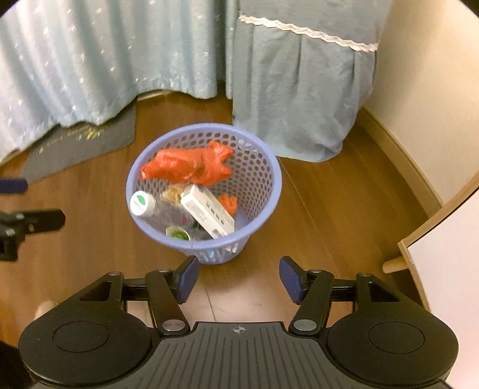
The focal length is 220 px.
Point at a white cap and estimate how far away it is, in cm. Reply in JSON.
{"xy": [142, 201], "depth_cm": 29.0}
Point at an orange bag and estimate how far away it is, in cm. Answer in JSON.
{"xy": [228, 201], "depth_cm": 48.1}
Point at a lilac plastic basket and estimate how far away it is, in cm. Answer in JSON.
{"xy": [255, 180], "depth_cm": 41.5}
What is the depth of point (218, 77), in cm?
78.0
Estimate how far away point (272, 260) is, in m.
0.48
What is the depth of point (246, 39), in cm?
41.7
